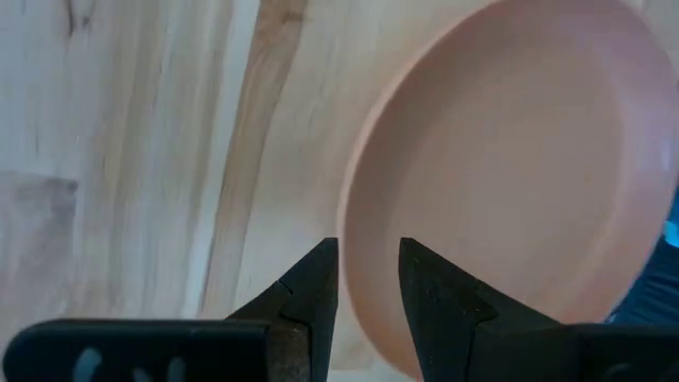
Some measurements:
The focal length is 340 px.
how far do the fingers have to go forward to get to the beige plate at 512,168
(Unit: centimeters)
7.0 centimeters
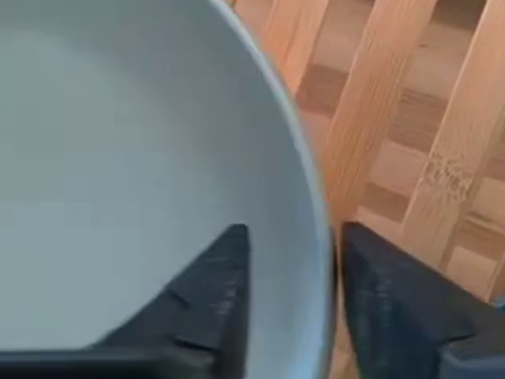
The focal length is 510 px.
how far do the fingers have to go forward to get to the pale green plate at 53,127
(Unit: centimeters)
5.0 centimeters
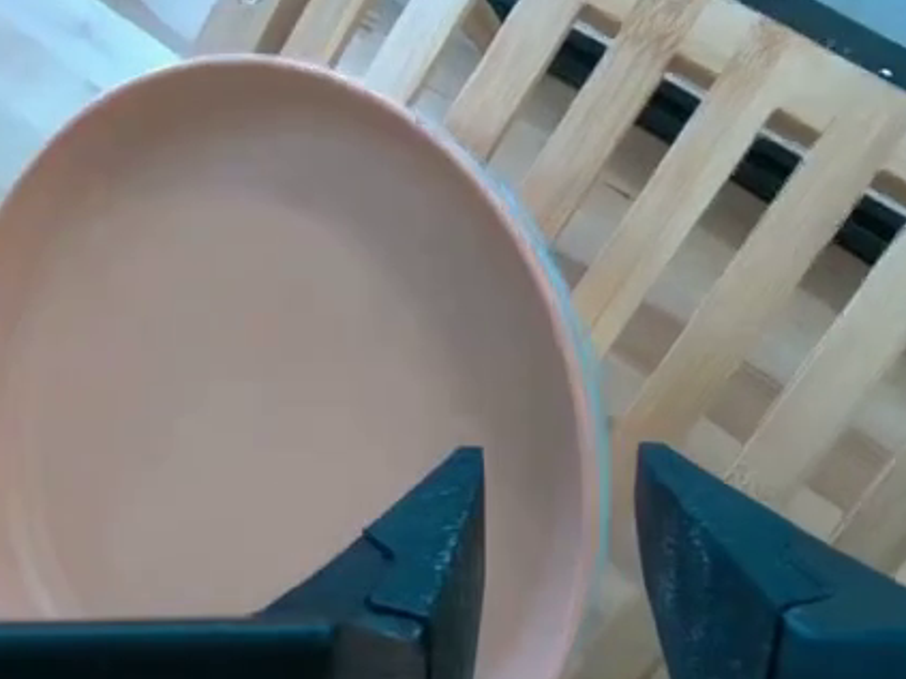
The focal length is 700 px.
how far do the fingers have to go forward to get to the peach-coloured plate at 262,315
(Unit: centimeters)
7.8 centimeters
